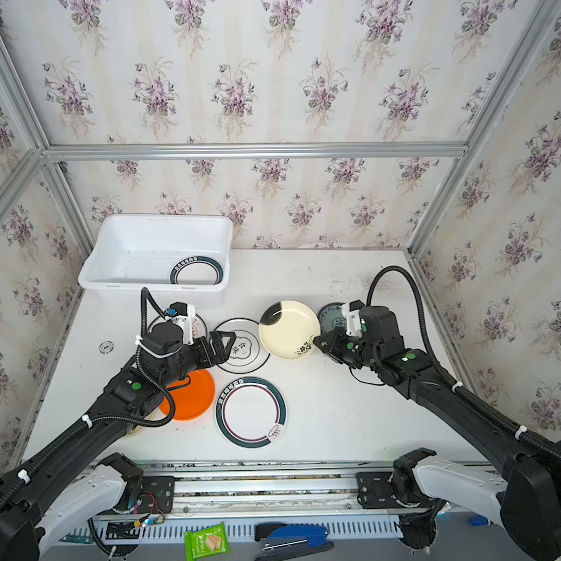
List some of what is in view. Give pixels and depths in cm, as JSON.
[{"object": "aluminium frame top bar", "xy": [53, 153], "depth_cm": 95.3}, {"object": "green rimmed white plate", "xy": [251, 413], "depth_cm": 85.5}]
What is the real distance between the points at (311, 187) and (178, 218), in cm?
45.3
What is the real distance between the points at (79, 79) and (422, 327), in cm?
100.1
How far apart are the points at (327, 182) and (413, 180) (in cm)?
27.4
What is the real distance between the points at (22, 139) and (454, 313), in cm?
135.2
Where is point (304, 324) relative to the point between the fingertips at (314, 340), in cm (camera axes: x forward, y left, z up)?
1.7, 2.2, 3.7
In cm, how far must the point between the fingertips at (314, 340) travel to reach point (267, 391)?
18.8
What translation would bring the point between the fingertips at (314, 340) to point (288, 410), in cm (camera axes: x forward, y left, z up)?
1.5, 6.3, -17.9
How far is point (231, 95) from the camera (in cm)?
92.3
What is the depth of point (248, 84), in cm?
90.4
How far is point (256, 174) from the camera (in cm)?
109.3
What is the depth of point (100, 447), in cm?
50.3
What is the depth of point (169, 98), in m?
0.93
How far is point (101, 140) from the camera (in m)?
1.01
